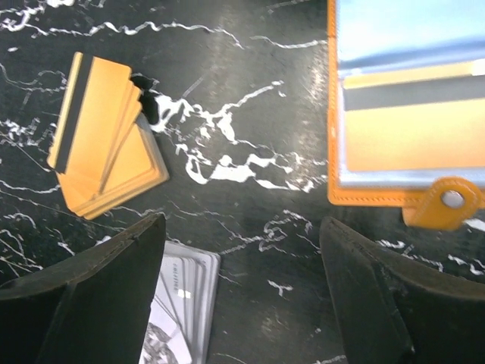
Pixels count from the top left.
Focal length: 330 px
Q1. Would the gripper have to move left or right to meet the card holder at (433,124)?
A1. right

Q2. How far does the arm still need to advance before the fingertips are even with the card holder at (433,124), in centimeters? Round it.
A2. 5

